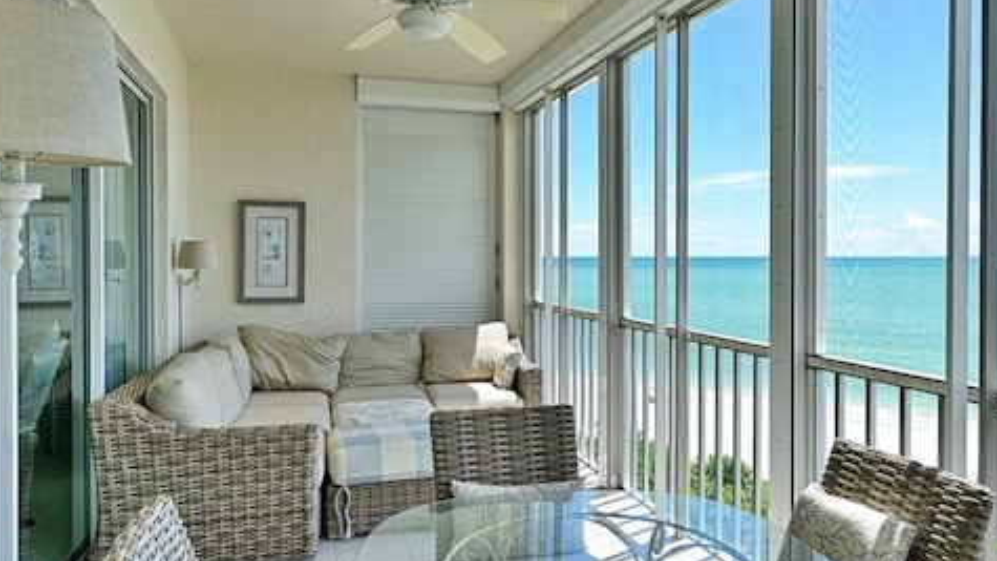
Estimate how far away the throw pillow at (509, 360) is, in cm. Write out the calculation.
Endpoints: (518, 339), (498, 388)
True size ≈ 36.0 cm
Size in pixels = √((518 − 498)² + (388 − 339)²) = 53 px
Focal length ≈ 800 px
Distance = focal length × true size / size in pixels = 800 × 36.0 / 53 = 543.4 cm
